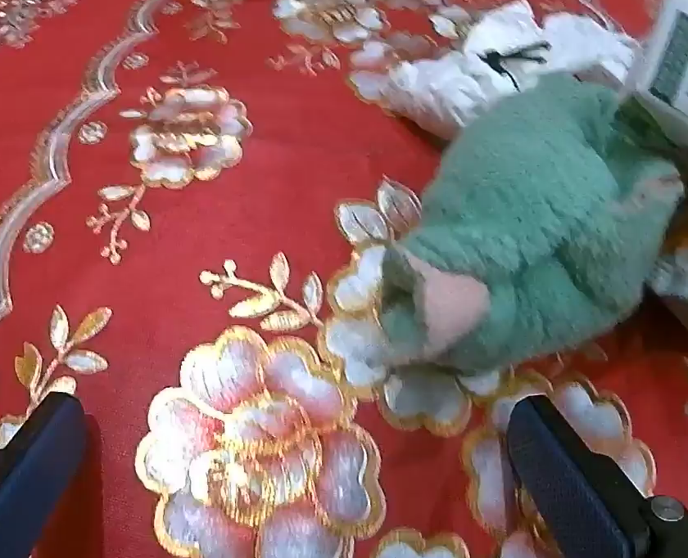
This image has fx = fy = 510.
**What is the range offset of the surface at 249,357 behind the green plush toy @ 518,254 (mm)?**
29 millimeters.

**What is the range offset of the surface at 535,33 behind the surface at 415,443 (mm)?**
48 millimeters.

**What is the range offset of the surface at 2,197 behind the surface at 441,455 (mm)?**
27 millimeters.

